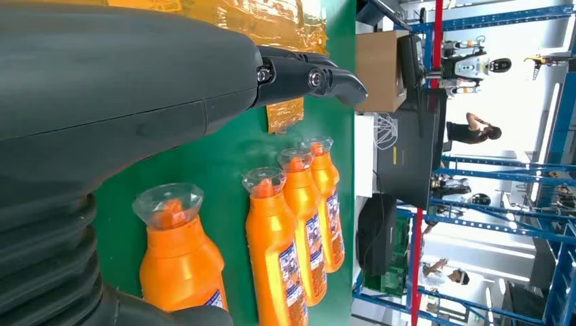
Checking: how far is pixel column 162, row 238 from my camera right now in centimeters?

26.3 cm.

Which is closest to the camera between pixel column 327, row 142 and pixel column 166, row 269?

Pixel column 166, row 269.

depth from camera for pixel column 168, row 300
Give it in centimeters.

26.3 cm.

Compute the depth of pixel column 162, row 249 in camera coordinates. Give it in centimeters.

26.5 cm.

